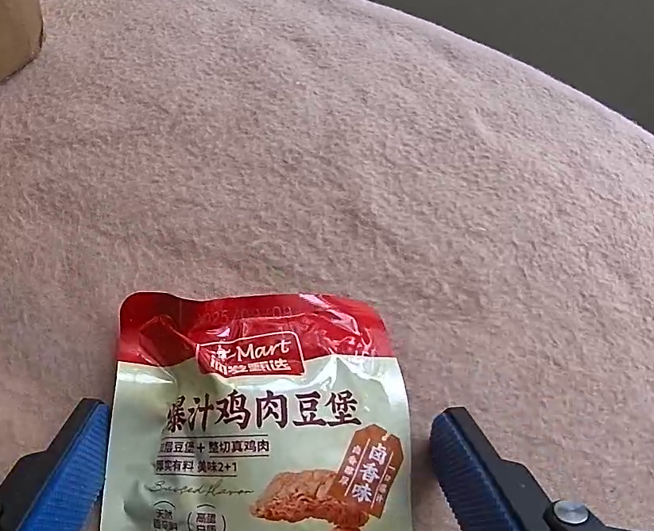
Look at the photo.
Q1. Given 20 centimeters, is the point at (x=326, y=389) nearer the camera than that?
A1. Yes.

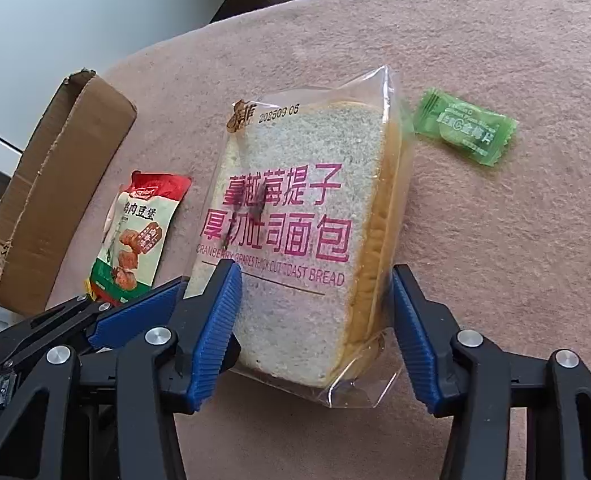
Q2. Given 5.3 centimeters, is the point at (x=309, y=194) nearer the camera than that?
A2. No.

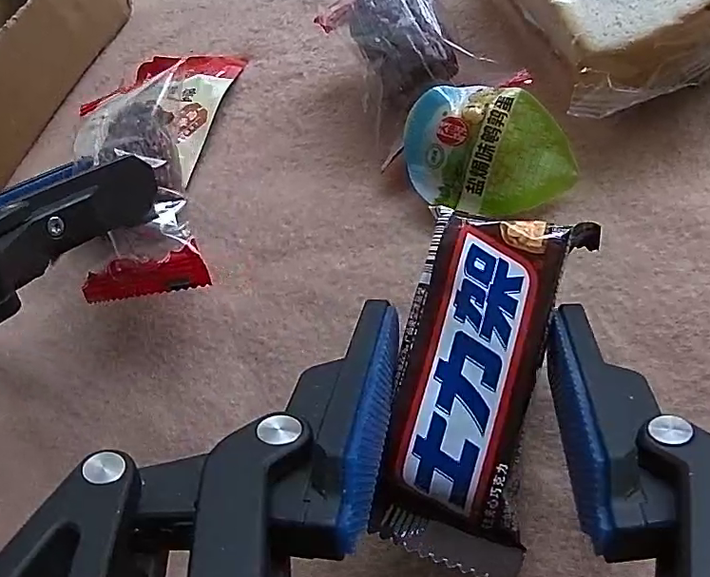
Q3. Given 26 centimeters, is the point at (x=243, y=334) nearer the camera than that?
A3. Yes.

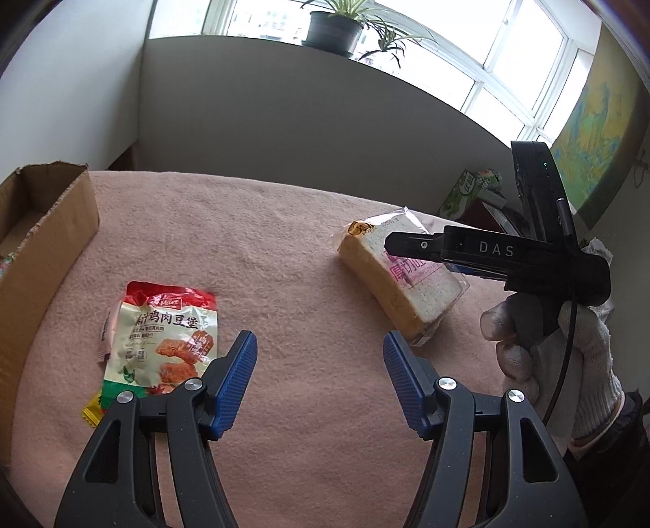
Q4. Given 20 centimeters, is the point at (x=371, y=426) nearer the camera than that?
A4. Yes.

